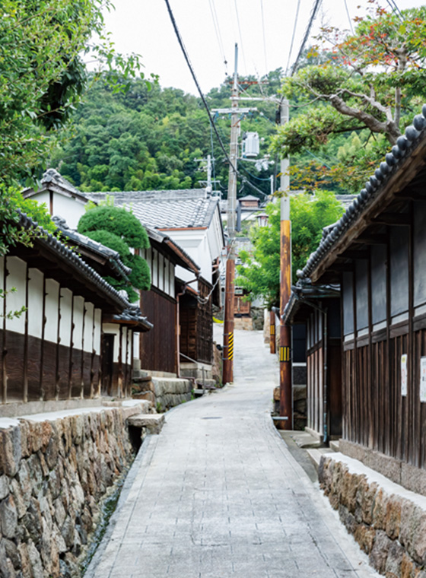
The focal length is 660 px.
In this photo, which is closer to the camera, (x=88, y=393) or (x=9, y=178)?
(x=9, y=178)

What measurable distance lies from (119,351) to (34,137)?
50.0 ft

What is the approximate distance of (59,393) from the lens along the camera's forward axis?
1396cm

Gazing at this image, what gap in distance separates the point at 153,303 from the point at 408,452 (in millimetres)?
19848

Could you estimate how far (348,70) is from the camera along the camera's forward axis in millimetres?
14852

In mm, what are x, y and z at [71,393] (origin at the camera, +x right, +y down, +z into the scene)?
(-3267, 2409, 15094)

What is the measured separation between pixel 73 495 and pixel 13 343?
8.77 feet

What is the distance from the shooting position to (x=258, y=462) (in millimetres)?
14938

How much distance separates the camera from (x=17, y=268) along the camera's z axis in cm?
1077

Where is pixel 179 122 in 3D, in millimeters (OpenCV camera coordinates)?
(-3318, -16293, 64250)

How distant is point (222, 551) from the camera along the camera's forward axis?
902 cm

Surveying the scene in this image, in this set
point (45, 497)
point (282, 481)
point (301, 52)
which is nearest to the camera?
point (45, 497)

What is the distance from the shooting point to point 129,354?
2327cm

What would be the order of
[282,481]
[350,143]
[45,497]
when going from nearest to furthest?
[45,497]
[282,481]
[350,143]

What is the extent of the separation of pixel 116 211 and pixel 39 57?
15489 millimetres

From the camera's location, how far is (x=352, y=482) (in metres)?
9.28

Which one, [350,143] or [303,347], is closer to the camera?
[303,347]

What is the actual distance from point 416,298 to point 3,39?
5198 millimetres

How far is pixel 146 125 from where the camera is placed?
61031 millimetres

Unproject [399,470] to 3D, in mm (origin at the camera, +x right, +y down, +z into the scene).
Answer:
(2313, 2247, 8117)

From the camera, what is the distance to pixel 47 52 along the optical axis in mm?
6457

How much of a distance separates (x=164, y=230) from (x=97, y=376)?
20481mm

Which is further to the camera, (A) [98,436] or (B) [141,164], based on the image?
(B) [141,164]
